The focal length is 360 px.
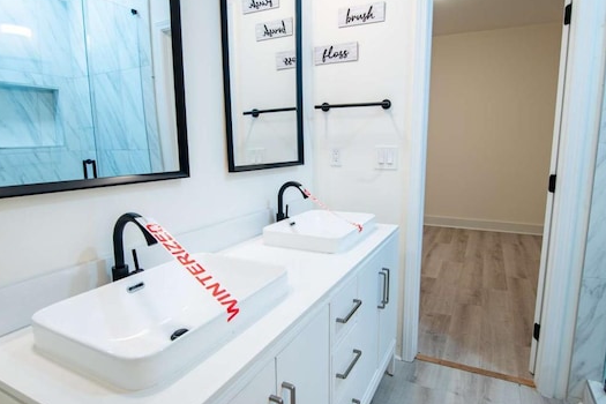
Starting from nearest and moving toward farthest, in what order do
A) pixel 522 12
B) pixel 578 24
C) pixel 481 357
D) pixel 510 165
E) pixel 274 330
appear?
pixel 274 330, pixel 578 24, pixel 481 357, pixel 522 12, pixel 510 165

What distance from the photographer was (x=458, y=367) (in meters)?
2.00

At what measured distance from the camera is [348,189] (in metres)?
2.10

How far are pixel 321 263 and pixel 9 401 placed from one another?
85cm

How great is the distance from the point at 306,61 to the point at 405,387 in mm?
1819

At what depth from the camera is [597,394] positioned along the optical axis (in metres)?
1.60

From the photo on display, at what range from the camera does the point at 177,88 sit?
3.99 ft

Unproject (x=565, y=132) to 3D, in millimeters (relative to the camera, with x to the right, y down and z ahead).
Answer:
(1191, -318, 1612)

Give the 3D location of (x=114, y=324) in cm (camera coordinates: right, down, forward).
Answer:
(-46, 30, 89)

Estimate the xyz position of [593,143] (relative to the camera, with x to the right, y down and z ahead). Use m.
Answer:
(1.28, -0.26, 1.55)

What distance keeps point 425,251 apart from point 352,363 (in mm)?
2927

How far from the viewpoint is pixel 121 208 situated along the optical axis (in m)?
1.07

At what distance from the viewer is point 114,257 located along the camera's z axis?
997mm

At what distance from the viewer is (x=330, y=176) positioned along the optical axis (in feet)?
7.00

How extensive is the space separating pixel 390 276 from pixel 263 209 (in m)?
0.69

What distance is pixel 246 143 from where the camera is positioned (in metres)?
1.58

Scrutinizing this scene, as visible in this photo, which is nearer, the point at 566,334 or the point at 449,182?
the point at 566,334

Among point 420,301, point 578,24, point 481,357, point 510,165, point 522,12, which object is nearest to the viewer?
point 578,24

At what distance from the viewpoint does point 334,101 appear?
2053 millimetres

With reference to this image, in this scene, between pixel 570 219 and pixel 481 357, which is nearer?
pixel 570 219

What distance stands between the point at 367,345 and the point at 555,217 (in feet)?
3.56

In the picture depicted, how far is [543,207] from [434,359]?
325 cm

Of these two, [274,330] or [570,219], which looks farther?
[570,219]
